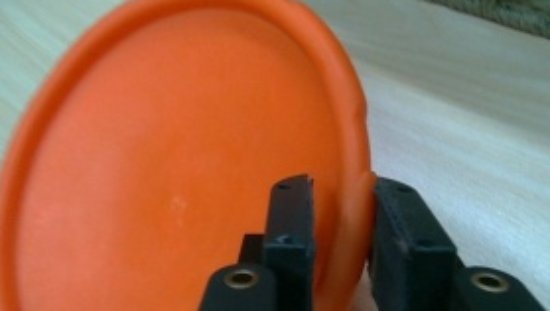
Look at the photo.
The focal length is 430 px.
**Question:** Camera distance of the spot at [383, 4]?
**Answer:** 7.4 inches

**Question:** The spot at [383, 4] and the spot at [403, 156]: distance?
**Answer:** 3.1 inches

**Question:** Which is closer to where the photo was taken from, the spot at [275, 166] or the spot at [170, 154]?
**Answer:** The spot at [275, 166]

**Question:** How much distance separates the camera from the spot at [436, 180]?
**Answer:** 5.5 inches

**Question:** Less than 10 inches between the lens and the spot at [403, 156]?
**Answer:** Yes

